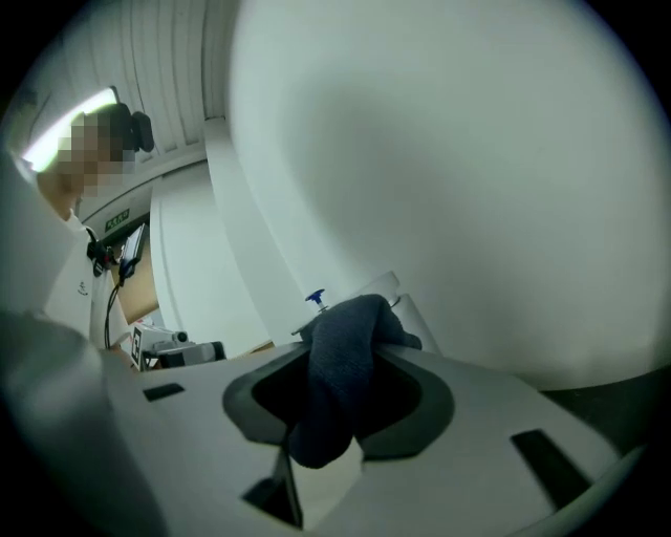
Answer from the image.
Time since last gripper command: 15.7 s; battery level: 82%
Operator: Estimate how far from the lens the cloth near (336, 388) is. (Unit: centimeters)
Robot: 7.4 cm
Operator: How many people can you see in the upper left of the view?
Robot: One person
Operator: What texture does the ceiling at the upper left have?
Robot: Ridged, with parallel lines
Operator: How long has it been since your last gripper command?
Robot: It has been 15.7 seconds since my last gripper command.
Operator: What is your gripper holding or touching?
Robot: A dark blue-grey piece of fabric
